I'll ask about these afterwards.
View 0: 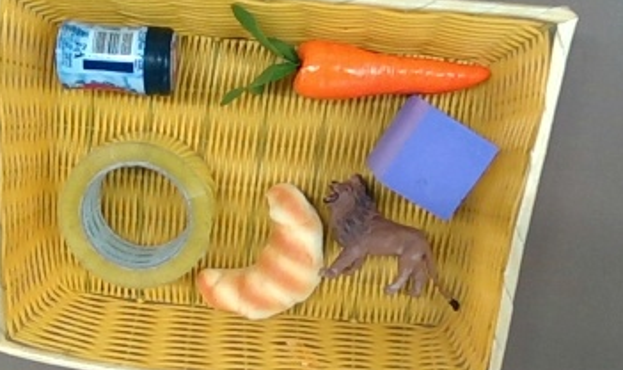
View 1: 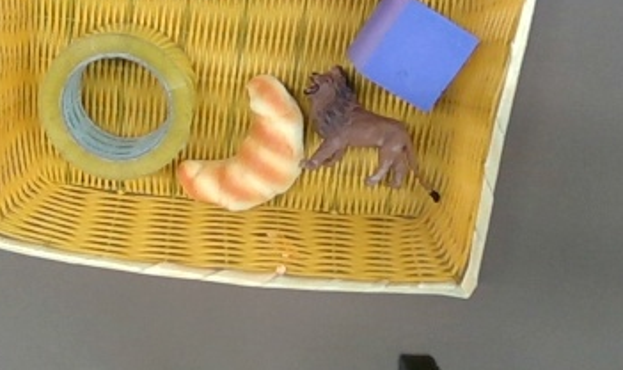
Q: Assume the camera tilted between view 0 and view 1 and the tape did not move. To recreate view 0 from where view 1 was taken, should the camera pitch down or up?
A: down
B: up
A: B
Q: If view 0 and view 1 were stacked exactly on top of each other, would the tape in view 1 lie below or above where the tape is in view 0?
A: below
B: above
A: B
